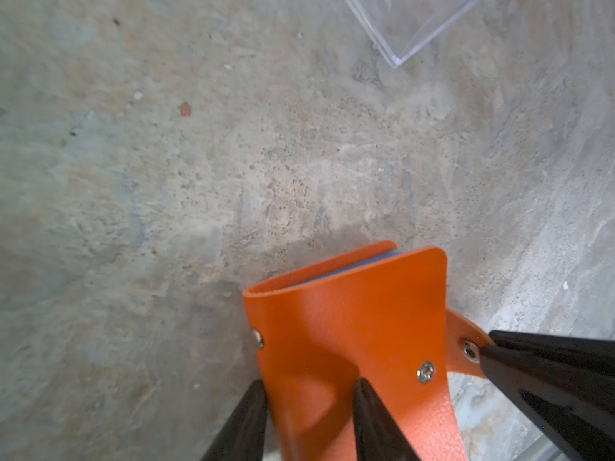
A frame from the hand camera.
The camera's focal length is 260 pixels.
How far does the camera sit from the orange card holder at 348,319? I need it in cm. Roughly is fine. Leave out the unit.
8
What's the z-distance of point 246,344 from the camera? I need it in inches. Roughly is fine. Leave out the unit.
4
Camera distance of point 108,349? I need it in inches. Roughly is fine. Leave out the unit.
3
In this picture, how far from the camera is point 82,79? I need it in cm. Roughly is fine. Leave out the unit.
7
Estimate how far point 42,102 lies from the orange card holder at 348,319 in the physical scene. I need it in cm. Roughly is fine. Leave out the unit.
10
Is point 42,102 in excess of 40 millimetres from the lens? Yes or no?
yes
